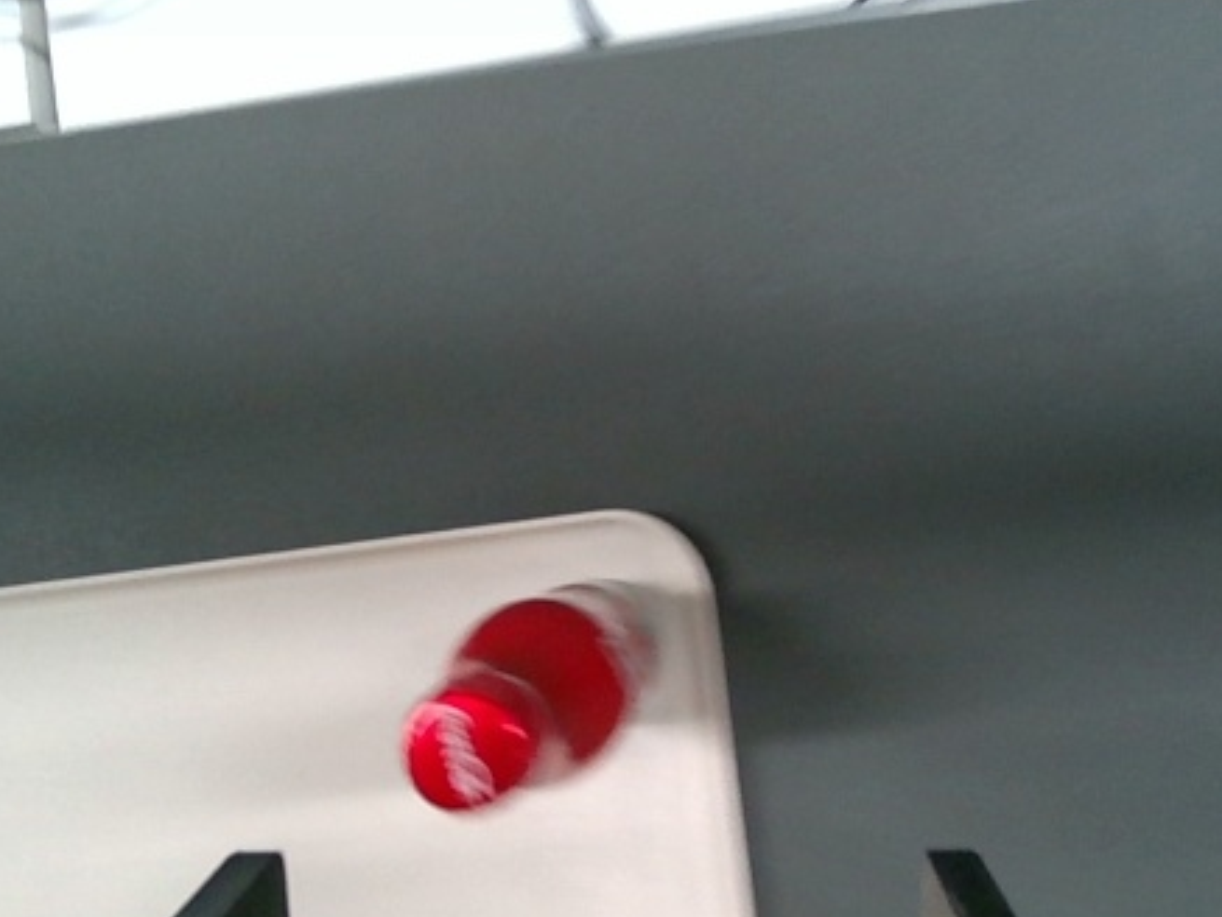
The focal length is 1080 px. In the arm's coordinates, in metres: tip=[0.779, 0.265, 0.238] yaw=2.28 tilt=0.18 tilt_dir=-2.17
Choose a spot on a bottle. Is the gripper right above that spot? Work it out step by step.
Bottle: pixel (546, 675)
Where the gripper would land: (672, 675)
Gap right in the picture ≈ -0.027 m
Gap up in the picture ≈ 0.015 m
Picture right, in the arm's axes = (cos(yaw), sin(yaw)) = (cos(2.28), sin(2.28)) = (-0.651, 0.759)
Picture up, in the arm's axes = (-sin(yaw), cos(yaw)) = (-0.759, -0.651)
Move = gap right × picture right + gap up × picture up = -0.027 × (-0.651, 0.759) + 0.015 × (-0.759, -0.651) = (0.006, -0.030) m
Target = tip + move = (0.779, 0.265) + (0.006, -0.030) = (0.785, 0.235) m
Length of the move = √(0.006² + (-0.030)²) = 0.031 m
Lined up (within 0.02 m)? 0.031 ≥ 0.02, so no
